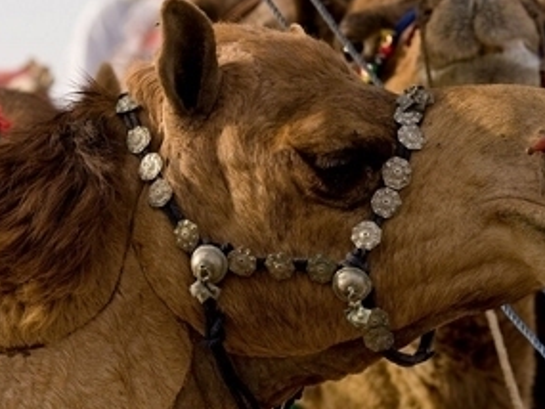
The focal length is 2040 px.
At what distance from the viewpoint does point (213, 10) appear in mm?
5451

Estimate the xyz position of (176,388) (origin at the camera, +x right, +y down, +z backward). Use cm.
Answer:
(-14, 27, -302)

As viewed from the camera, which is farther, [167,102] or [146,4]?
[146,4]

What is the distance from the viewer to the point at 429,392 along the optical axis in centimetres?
415

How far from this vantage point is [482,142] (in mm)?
2965

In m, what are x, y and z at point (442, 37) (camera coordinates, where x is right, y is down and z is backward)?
(0.35, -0.34, -4.15)

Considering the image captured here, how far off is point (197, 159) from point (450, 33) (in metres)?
1.25

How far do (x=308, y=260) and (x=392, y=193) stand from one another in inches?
6.2

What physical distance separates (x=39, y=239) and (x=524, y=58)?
1.49 metres

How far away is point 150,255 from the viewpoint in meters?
3.02

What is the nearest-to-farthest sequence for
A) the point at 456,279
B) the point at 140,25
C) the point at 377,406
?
the point at 456,279 < the point at 377,406 < the point at 140,25

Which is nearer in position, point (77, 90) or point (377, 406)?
point (77, 90)

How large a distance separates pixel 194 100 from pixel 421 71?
1290 mm

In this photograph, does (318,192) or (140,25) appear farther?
(140,25)

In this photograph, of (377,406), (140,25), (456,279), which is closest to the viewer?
(456,279)

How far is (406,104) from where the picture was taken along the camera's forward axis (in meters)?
3.04

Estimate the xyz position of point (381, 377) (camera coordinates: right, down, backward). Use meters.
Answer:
(0.22, 0.36, -4.21)

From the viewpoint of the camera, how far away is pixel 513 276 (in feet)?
9.69

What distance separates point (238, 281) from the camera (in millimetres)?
2992

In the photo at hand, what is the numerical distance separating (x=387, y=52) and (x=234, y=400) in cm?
156

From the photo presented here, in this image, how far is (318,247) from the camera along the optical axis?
2996 millimetres

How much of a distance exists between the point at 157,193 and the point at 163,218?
38 millimetres

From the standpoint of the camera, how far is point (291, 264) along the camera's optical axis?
117 inches
